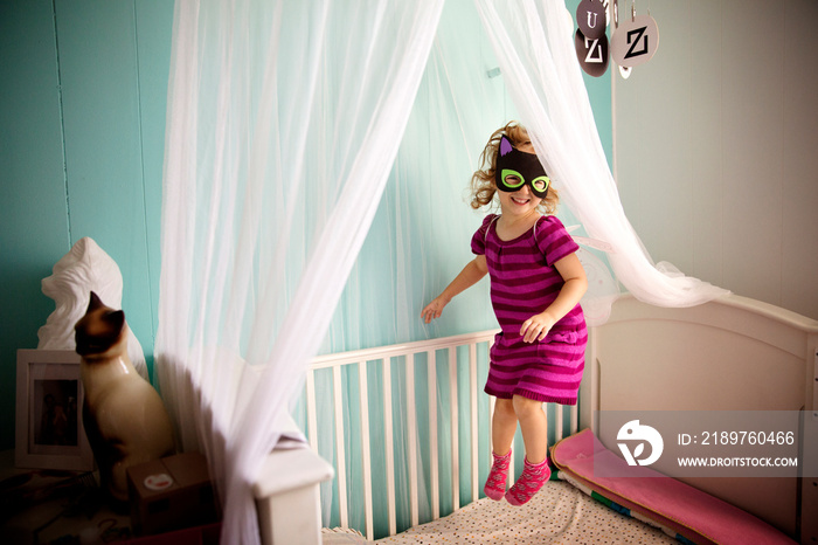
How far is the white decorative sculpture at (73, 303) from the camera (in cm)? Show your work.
Opposite edges: (84, 237), (148, 379)
Actual size ≈ 37.1 cm
Size in pixels = √((148 − 84)² + (379 − 237)²) = 156 px
Focal length ≈ 480 px
Depth = focal length × actual size / size in pixels = 480 × 37.1 / 156 = 114.2 cm
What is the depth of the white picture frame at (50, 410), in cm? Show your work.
Opposite edges: (55, 350), (55, 469)
Actual size ≈ 27.0 cm
Size in pixels = 469 − 350 = 119 px
Depth = focal length × actual size / size in pixels = 480 × 27.0 / 119 = 108.9 cm
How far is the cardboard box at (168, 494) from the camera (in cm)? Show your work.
Opposite edges: (129, 503), (213, 486)
Actual size ≈ 14.6 cm
Size in pixels = √((213 − 129)² + (503 − 486)²) = 86 px
Depth = focal length × actual size / size in pixels = 480 × 14.6 / 86 = 81.5 cm
